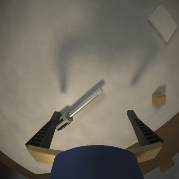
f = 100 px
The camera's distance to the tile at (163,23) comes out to 11.3 centimeters.
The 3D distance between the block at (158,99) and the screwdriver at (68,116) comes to 16.6 centimeters.
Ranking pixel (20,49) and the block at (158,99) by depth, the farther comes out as the block at (158,99).
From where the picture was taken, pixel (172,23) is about 11.2 centimeters away.
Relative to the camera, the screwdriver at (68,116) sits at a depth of 16.1 centimeters.
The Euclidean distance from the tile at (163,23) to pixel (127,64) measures 11.0 centimeters.
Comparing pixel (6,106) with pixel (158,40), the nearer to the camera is pixel (158,40).
